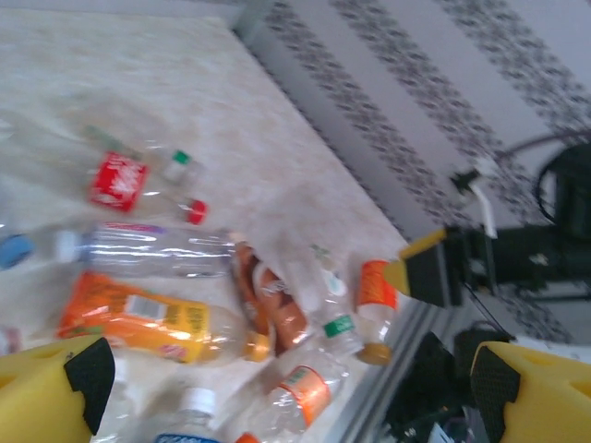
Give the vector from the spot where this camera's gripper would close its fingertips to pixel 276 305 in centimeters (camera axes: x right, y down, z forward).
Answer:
(-1.5, 5.9, 32.2)

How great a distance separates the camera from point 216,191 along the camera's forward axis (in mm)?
532

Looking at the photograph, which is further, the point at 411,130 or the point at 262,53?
the point at 262,53

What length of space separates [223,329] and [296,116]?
52.5 cm

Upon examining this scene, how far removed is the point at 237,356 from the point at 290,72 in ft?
2.198

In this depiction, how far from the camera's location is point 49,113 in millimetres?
444

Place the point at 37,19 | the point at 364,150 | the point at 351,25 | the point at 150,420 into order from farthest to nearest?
the point at 364,150, the point at 351,25, the point at 37,19, the point at 150,420

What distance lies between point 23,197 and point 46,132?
97 millimetres

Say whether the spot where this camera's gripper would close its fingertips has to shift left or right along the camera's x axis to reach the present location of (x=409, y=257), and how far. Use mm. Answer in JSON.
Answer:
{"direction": "right", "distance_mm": 110}

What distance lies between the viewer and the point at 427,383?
52.6cm

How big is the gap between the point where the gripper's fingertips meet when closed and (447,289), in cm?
26.4

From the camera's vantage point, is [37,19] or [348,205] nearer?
[37,19]

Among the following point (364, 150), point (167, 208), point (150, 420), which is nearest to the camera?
point (150, 420)

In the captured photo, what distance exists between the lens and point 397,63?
2.298ft

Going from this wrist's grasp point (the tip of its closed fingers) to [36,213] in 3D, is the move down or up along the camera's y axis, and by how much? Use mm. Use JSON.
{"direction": "up", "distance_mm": 46}

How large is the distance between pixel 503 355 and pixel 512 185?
2.288ft

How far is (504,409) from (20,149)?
0.490 m

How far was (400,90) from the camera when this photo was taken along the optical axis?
718 mm

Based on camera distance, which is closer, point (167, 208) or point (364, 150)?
point (167, 208)

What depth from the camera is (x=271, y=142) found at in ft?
2.190

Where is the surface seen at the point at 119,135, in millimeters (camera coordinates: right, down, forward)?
(-229, -120, 487)

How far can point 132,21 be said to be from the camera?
0.624 metres

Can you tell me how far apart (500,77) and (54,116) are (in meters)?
0.685

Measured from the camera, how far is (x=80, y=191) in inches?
16.34

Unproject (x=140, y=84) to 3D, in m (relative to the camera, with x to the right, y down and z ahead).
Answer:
(-0.229, -0.216, 0.557)

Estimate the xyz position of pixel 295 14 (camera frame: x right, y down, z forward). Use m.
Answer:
(0.014, -0.454, 0.778)

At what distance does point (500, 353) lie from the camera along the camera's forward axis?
0.083m
